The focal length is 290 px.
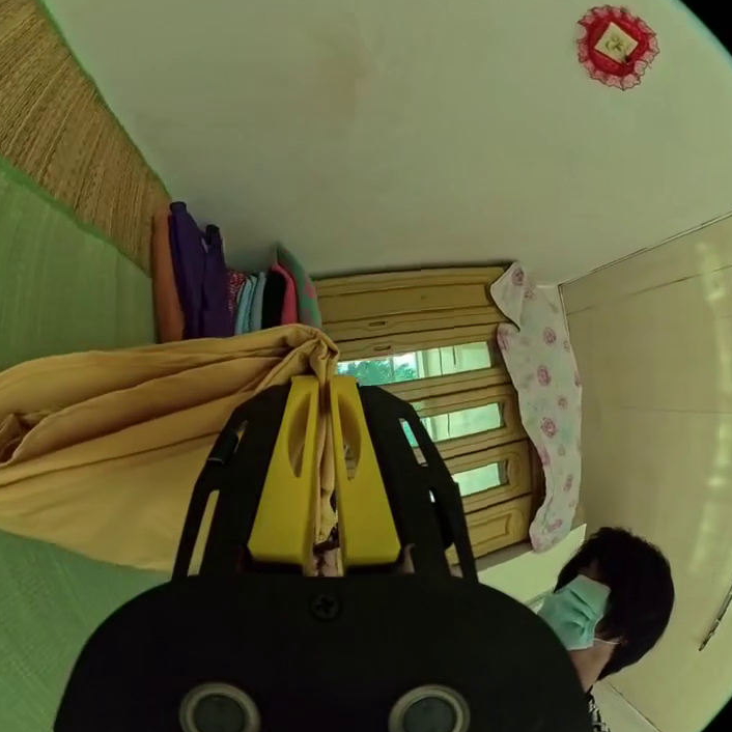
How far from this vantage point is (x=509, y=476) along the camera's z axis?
1.953m

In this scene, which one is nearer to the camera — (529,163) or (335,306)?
(529,163)

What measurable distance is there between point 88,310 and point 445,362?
1893mm

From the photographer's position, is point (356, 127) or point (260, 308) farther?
point (260, 308)

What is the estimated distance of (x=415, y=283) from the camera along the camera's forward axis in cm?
193.0

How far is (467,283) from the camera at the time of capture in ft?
6.392

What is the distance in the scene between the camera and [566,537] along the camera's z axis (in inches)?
72.91

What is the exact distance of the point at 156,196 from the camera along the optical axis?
27.80 inches

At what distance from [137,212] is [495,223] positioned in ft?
5.270

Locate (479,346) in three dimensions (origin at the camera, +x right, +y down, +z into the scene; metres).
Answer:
(0.794, -0.138, 1.969)

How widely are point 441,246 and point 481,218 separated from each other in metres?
0.345

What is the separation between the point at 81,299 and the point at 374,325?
1639 millimetres

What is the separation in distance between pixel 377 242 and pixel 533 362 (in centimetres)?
133.6

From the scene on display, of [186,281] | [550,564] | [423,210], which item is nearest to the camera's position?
[186,281]

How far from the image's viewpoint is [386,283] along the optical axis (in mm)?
1918

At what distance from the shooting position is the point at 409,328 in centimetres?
191.8

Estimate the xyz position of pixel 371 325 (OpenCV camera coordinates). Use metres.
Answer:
(0.040, -0.267, 1.897)

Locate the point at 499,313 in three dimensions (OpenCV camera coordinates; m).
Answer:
(0.943, -0.372, 1.948)

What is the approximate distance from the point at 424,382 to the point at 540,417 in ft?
2.903

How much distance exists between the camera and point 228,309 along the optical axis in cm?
100.4

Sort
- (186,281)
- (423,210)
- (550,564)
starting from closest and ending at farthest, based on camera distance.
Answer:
(186,281), (423,210), (550,564)

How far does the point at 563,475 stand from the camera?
179.9 cm
